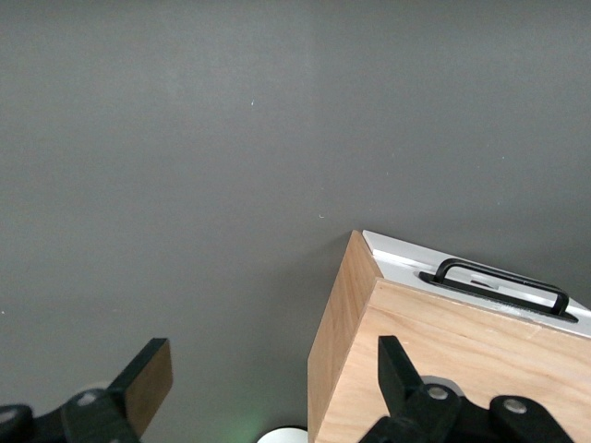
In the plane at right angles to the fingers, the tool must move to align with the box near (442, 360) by 17.3 cm right and 11.1 cm down.
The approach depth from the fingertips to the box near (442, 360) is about 22.9 cm.
